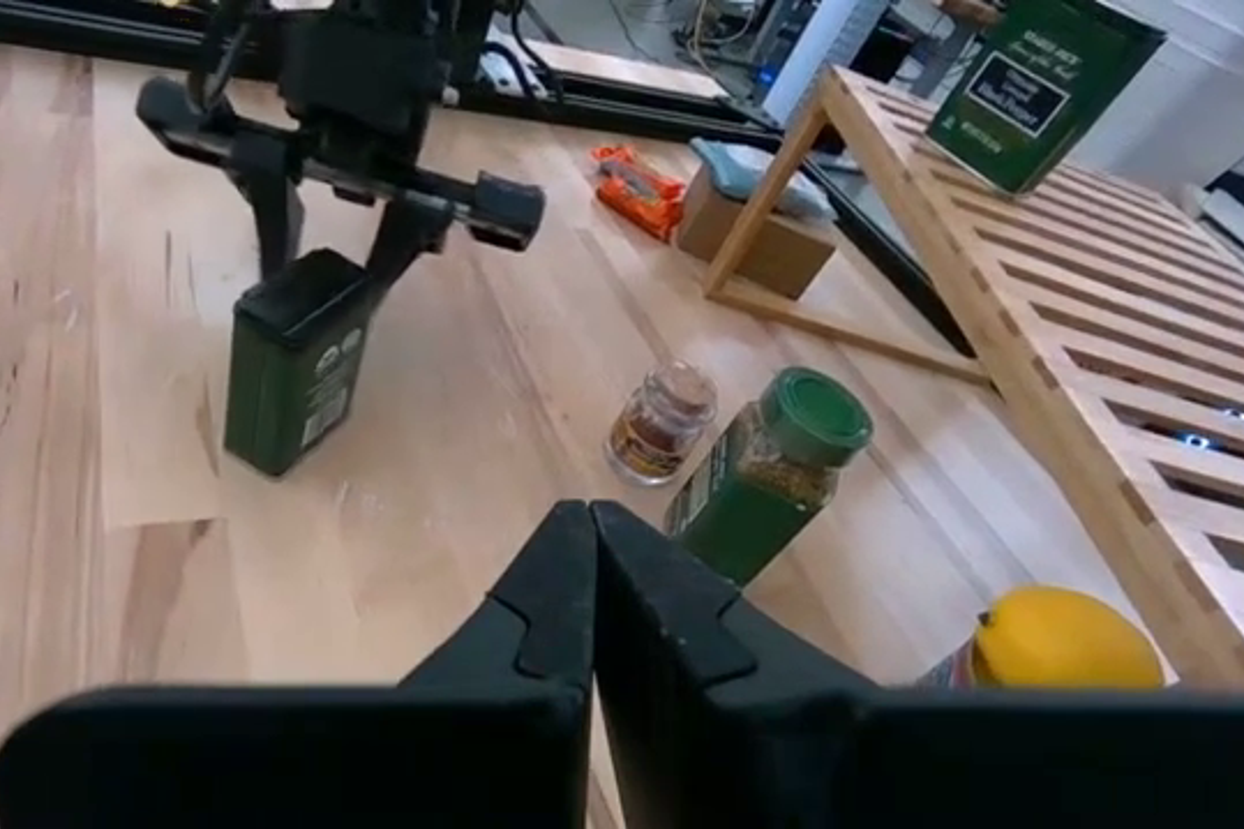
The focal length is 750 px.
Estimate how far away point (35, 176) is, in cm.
40.4
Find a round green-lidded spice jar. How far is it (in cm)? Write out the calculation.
Position in the image: (760, 488)
Edges: (723, 436), (819, 508)
Size in the image = √((819 − 723)² + (508 − 436)²) = 120 px
True size ≈ 4.9 cm
Depth = focal length × true size ÷ size in the image = 750 × 4.9 ÷ 120 = 30.6 cm
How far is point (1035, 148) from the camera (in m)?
0.354
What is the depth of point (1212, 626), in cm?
18.1
